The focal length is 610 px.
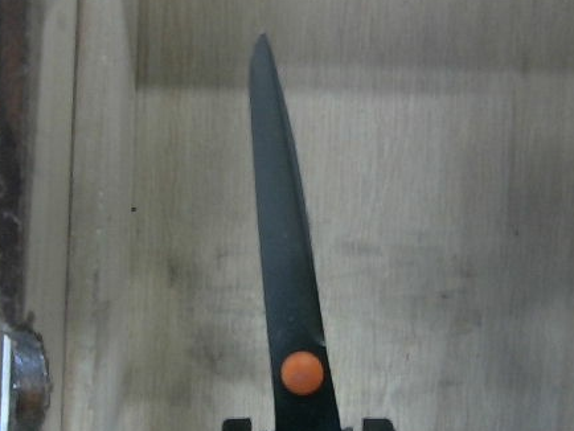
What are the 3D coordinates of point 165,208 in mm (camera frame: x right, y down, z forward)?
(-45, -3, 223)

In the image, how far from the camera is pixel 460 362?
223 millimetres

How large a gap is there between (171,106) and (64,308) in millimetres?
84

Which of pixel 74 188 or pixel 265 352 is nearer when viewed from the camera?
pixel 74 188

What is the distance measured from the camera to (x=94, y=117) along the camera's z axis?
0.18 m

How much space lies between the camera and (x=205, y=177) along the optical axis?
0.22 m

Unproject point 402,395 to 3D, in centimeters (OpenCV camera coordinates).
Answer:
(4.2, 6.6, 22.3)

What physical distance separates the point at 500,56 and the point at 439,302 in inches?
3.60

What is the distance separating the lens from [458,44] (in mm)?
225

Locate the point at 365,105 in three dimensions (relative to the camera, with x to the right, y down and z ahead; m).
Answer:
(0.028, -0.040, 0.225)

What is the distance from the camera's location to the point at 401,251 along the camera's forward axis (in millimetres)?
224

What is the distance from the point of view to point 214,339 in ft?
0.73

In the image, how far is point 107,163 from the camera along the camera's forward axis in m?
0.19

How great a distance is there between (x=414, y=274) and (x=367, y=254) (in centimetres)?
1.9

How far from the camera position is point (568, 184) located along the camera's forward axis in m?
0.23

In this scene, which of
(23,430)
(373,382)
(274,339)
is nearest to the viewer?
(274,339)

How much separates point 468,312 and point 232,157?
0.10m

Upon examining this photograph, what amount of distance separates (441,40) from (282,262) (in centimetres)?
12.1

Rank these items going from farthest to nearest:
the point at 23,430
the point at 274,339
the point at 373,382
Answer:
the point at 373,382, the point at 23,430, the point at 274,339

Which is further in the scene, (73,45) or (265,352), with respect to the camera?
(265,352)

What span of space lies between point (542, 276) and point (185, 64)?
151mm

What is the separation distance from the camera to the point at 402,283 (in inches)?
8.80

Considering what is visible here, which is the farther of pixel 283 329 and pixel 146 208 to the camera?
pixel 146 208
